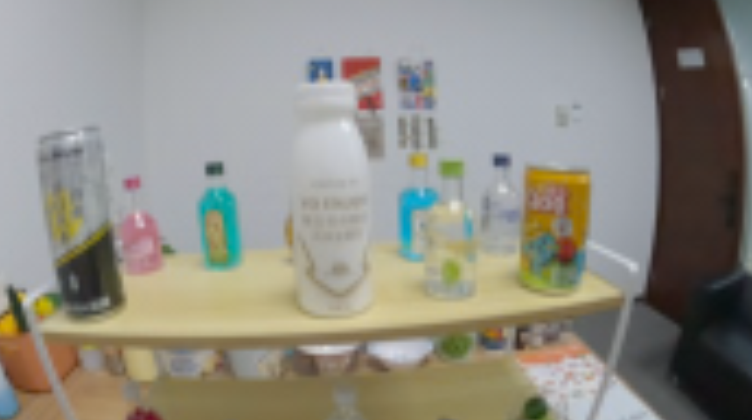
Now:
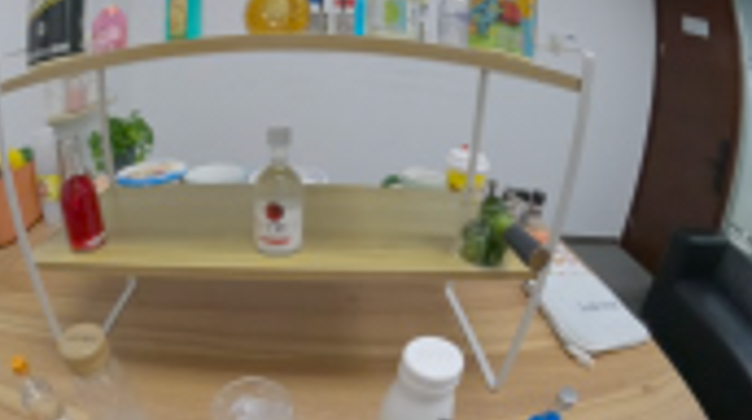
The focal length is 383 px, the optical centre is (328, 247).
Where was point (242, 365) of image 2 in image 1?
out of view
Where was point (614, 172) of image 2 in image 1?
[631, 232]
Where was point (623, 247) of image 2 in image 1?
[648, 303]
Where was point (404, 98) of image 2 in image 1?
hidden
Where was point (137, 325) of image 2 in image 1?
out of view
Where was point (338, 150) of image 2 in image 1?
hidden
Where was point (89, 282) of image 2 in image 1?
out of view
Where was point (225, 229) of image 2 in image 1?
out of view
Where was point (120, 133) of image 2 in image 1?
hidden
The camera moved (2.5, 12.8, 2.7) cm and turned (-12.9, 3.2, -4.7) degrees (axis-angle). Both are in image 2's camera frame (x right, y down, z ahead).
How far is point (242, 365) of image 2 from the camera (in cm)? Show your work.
Same point in image 1: out of view, so can't triangulate
Depth by eye ≈ 40.6 cm
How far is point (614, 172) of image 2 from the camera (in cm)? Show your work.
Same point in image 1: (631, 232)
Lens distortion: too large to triangulate
Depth by eye ≈ 219.4 cm
